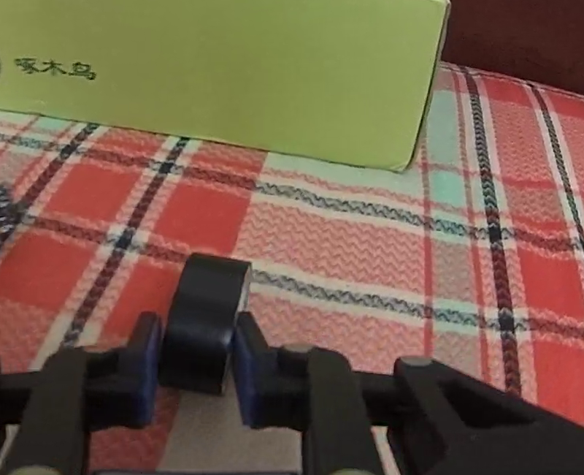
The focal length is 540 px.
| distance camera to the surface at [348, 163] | 261 millimeters |
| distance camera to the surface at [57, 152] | 242 millimeters |
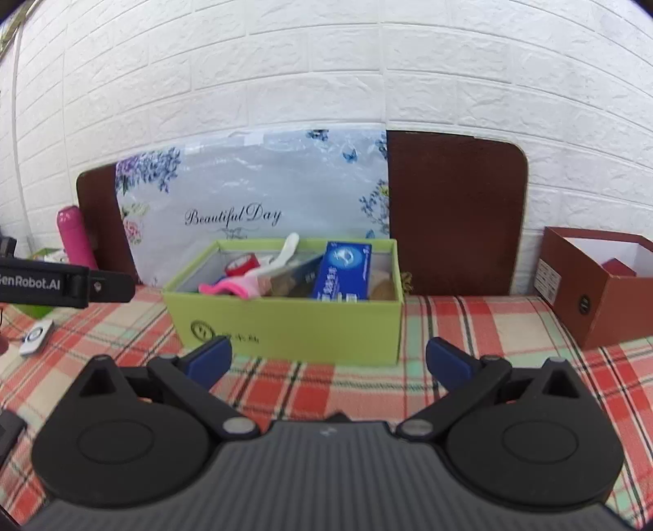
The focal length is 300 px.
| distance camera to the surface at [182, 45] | 368 millimeters |
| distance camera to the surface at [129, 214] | 480 millimeters |
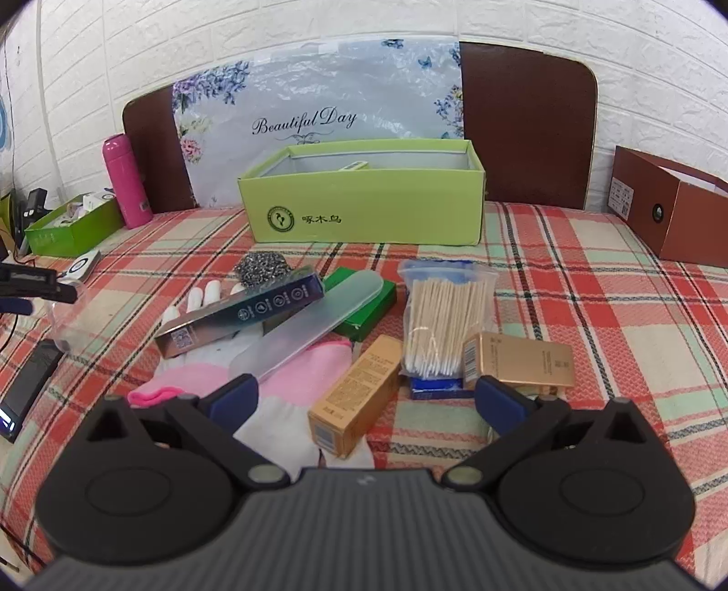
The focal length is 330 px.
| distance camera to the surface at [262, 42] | 417 millimeters |
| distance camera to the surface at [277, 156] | 457 millimeters |
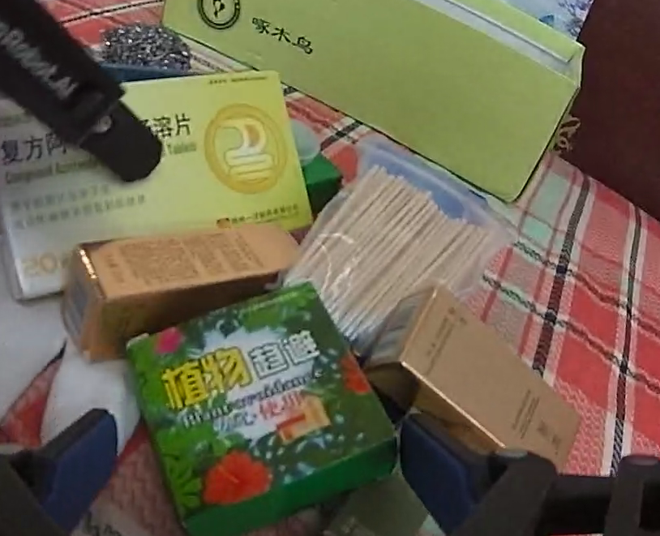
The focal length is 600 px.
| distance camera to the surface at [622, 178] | 480 millimeters |
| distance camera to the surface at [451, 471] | 106 millimeters |
